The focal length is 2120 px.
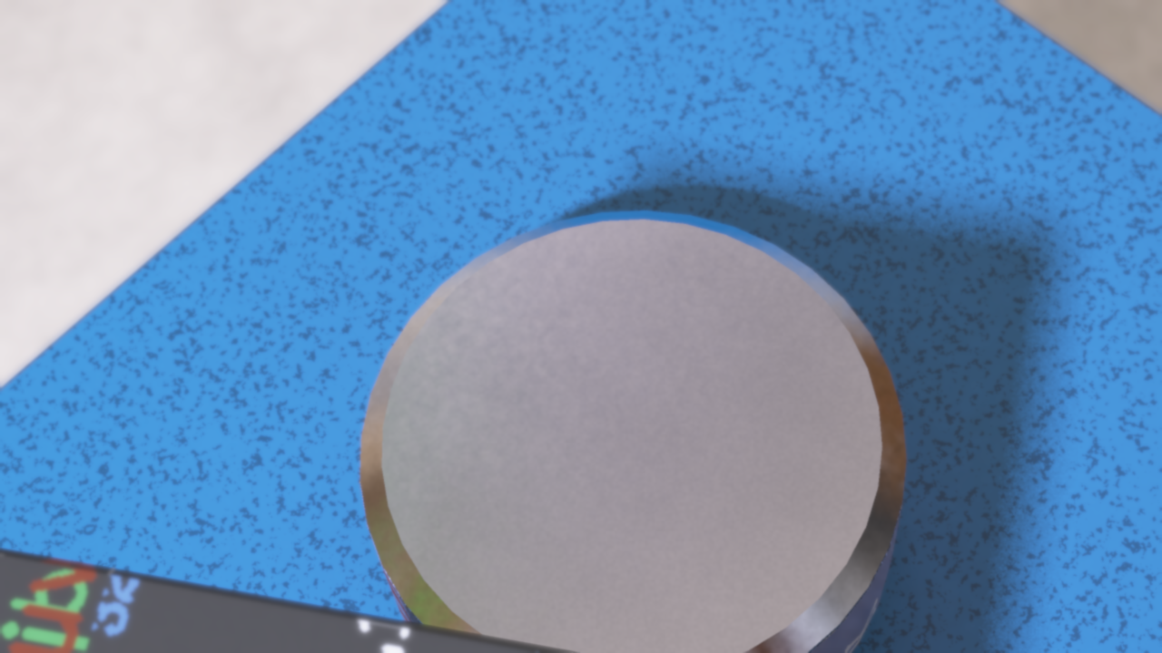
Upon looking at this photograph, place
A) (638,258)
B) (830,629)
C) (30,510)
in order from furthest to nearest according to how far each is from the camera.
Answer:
(30,510) > (638,258) > (830,629)

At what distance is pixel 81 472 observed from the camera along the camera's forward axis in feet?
1.204

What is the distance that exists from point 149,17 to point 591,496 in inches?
48.09

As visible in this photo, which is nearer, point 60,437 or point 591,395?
point 591,395

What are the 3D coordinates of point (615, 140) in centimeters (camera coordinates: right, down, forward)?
(0.6, -3.4, 39.1)

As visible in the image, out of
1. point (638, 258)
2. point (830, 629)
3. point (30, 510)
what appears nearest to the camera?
point (830, 629)

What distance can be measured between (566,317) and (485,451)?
2.6 cm

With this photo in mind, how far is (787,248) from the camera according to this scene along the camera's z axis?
1.243 ft

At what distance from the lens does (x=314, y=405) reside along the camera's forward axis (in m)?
0.370

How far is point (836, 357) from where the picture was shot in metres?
0.330

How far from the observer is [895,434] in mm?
326

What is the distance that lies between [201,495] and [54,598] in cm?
21.0

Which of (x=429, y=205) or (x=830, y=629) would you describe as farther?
(x=429, y=205)

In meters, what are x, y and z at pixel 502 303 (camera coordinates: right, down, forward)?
(-0.013, -0.004, 0.338)

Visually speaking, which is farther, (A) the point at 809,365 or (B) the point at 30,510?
(B) the point at 30,510

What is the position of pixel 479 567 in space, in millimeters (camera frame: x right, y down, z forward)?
(-15, 36, 318)

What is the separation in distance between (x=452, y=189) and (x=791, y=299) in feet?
0.266

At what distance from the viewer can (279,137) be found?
4.688ft

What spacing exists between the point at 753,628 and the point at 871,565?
0.069 feet

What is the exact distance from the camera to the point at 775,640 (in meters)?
0.310

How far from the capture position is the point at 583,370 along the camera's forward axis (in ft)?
1.087

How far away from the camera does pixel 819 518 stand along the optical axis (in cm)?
31.8

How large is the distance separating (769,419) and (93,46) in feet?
4.008
